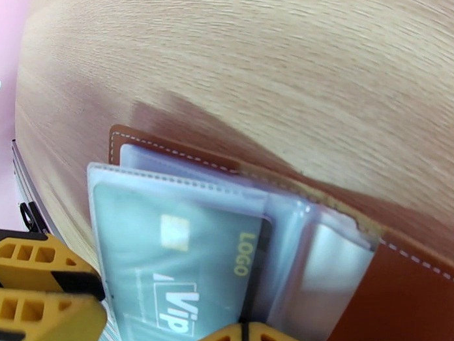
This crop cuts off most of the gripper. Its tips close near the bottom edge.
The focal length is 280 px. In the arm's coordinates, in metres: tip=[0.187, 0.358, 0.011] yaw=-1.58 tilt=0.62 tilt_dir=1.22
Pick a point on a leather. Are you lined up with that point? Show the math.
Leather: at (415, 326)
Spot straight below the gripper: (261, 324)
Offset right in the picture ~ 0.053 m
Offset up in the picture ~ 0.018 m
Picture right, in the arm's axes = (cos(yaw), sin(yaw)) = (cos(-1.58), sin(-1.58)) = (-0.009, -1.000)
Picture up, in the arm's axes = (-sin(yaw), cos(yaw)) = (1.000, -0.009)
Move = offset right * picture right + offset up * picture up = 0.053 * (-0.009, -1.000) + 0.018 * (1.000, -0.009) = (0.018, -0.053) m
Goal = tip + move = (0.187, 0.358) + (0.018, -0.053) = (0.205, 0.305) m
Length of the move = sqrt(0.018**2 + (-0.053)**2) = 0.056 m
Lined up (within 0.02 m)? 0.056 >= 0.02, so no
